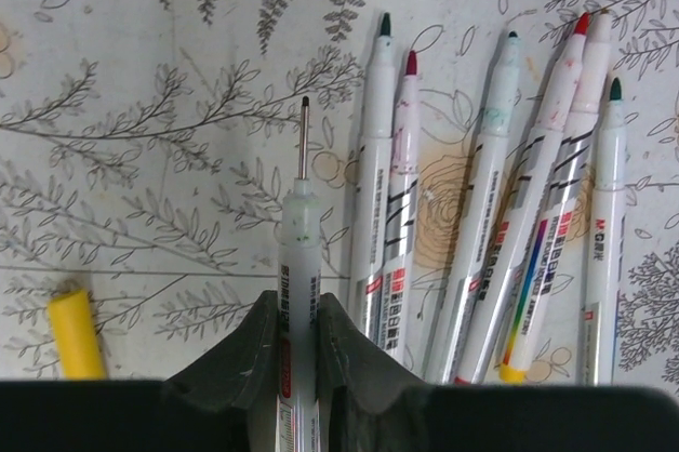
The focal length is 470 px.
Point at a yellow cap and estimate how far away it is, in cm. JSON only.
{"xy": [69, 306], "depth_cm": 14.8}
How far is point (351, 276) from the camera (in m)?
0.161
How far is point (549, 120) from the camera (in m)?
0.148
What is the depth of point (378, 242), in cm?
15.3
